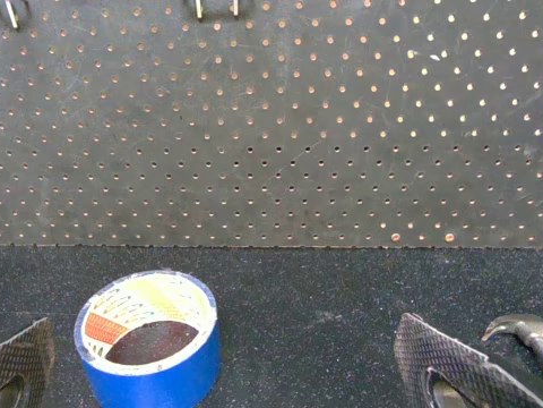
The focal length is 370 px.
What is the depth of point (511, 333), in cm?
27.0
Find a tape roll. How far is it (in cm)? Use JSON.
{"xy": [145, 329], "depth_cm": 29.3}
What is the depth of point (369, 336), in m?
0.276
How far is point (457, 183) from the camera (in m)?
0.328
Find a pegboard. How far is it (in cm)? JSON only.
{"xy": [367, 122], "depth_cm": 31.2}
